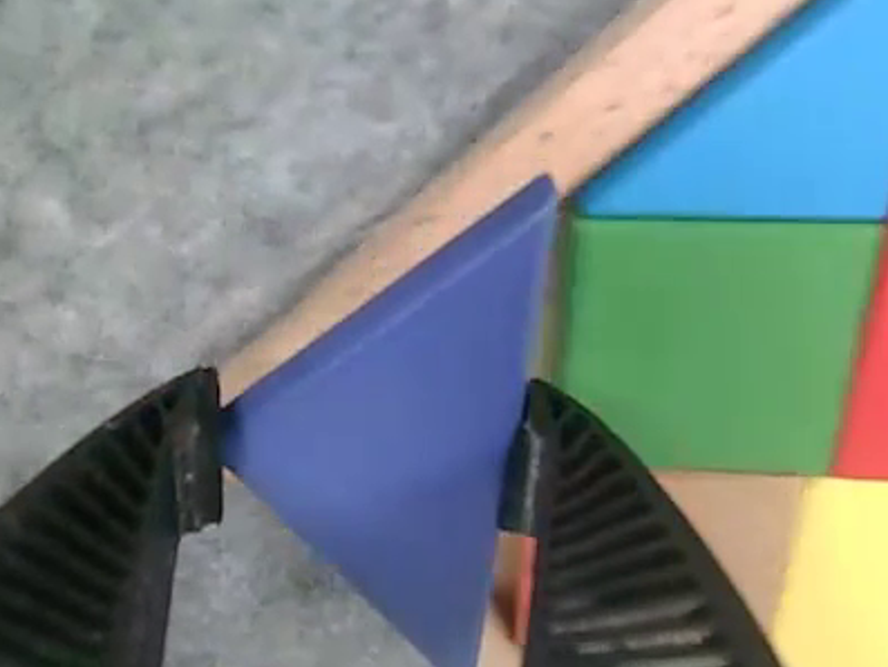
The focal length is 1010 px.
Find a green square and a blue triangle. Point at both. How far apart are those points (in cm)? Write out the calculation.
Green square: at (710, 330), depth: about 13.3 cm
Blue triangle: at (799, 133), depth: about 11.9 cm
Difference in the image plane: about 2.5 cm
Depth difference = 13.3 - 11.9 = 1.4 cm
Distance = sqrt(difference in the image plane^2 + depth difference^2) = sqrt(2.5^2 + 1.4^2) = 2.9 cm
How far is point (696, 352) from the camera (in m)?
0.14
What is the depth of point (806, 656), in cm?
16.2
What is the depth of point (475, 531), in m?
0.13
